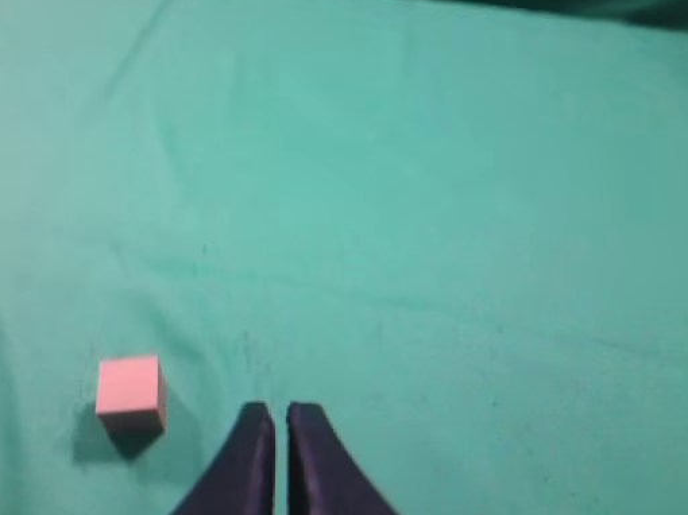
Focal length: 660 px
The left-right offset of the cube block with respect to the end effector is 0.067 metres left.
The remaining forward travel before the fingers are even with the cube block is 0.164 metres.
